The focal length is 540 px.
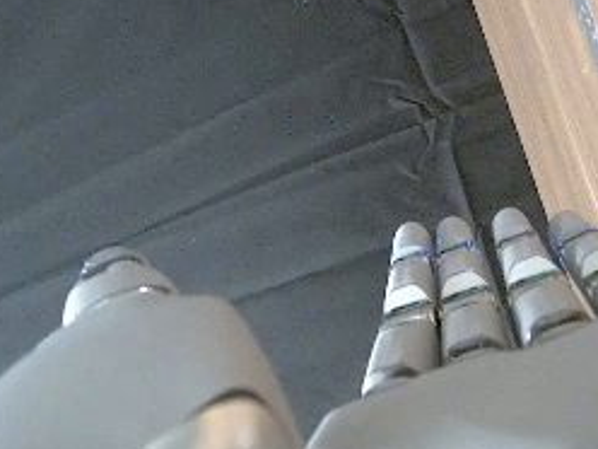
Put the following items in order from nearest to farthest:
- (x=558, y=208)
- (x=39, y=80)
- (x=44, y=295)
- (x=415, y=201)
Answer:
(x=558, y=208)
(x=415, y=201)
(x=44, y=295)
(x=39, y=80)

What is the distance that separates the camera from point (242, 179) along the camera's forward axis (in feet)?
1.987

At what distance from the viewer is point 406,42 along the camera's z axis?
57.3 cm

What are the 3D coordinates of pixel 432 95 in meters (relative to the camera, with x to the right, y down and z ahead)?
(0.145, -0.127, 0.555)

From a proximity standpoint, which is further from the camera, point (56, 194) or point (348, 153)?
point (56, 194)

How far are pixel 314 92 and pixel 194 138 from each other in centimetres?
14.4

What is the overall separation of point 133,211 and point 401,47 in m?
0.340

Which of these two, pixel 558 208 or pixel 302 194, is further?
pixel 302 194

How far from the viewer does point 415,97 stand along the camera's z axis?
0.560m

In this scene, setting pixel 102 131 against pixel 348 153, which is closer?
pixel 348 153

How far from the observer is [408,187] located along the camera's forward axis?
54.8 centimetres

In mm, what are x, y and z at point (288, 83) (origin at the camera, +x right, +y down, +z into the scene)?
(-7, -145, 608)

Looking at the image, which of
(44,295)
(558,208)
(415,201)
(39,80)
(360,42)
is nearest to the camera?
(558,208)

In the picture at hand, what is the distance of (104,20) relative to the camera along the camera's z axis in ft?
2.289

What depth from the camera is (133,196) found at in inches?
25.29

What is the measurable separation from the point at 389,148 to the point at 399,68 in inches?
3.27

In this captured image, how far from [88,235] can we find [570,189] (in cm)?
51.2

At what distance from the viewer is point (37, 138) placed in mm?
696

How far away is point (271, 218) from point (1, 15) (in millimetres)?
439

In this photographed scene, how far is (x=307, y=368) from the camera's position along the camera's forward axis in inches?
21.71

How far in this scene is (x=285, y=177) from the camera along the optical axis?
1.938ft

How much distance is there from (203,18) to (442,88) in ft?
0.962

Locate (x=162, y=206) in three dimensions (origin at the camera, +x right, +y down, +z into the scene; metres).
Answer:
(-0.143, -0.019, 0.630)
